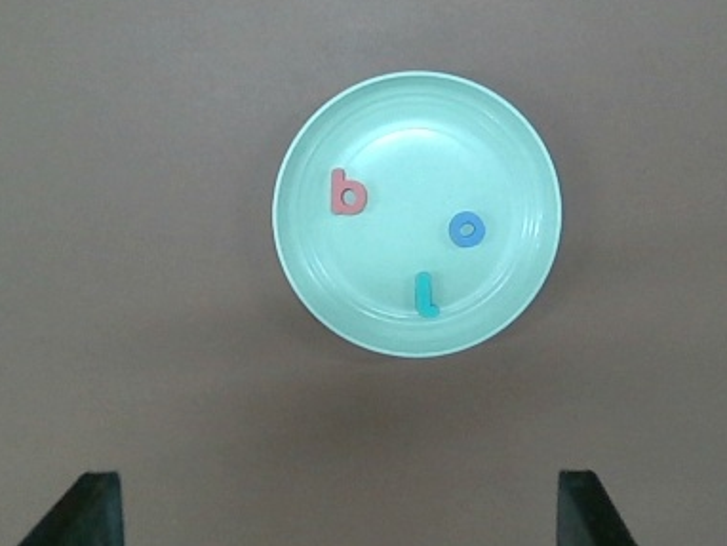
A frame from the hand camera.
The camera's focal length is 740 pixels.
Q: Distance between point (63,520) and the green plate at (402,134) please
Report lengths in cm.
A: 41.2 centimeters
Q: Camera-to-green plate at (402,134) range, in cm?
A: It's 51.2 centimeters away.
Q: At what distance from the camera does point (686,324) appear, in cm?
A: Approximately 53.9 centimeters.
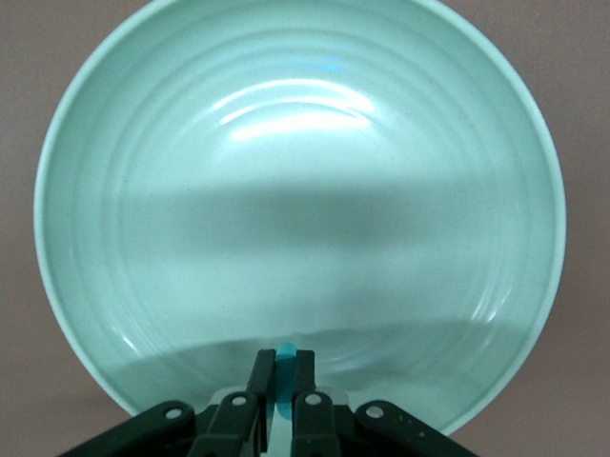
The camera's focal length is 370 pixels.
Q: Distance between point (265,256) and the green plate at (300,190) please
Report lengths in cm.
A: 3.2 centimeters
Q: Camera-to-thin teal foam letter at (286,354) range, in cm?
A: It's 15.2 centimeters away.
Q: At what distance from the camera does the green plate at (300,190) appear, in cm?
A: Approximately 15.4 centimeters.
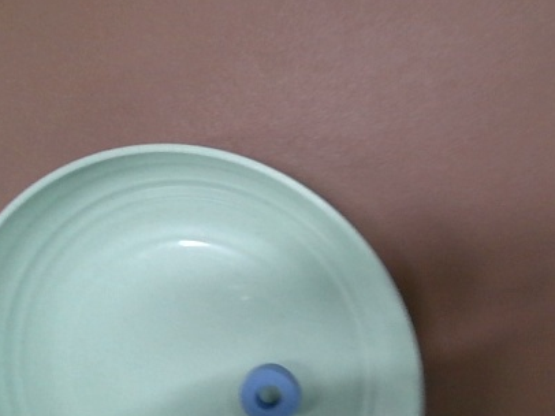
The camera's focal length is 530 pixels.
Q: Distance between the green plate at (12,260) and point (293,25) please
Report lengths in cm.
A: 15.3 centimeters
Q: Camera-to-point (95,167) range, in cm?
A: It's 21.1 centimeters away.
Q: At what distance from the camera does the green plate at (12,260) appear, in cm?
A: Approximately 22.7 centimeters.
